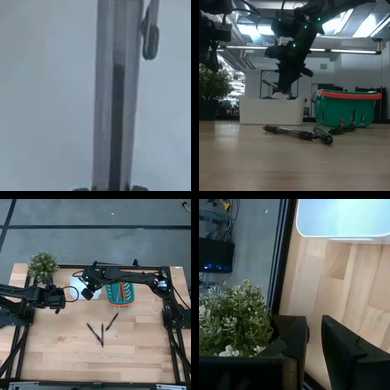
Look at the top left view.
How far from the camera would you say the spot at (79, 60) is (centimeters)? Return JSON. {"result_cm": 22.8}
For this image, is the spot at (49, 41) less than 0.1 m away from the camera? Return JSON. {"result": false}
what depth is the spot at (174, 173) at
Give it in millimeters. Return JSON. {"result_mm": 213}
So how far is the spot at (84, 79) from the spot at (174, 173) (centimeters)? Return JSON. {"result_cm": 7.0}
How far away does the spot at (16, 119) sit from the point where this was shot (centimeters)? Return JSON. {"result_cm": 22.3}
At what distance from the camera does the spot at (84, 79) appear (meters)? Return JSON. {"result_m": 0.226}
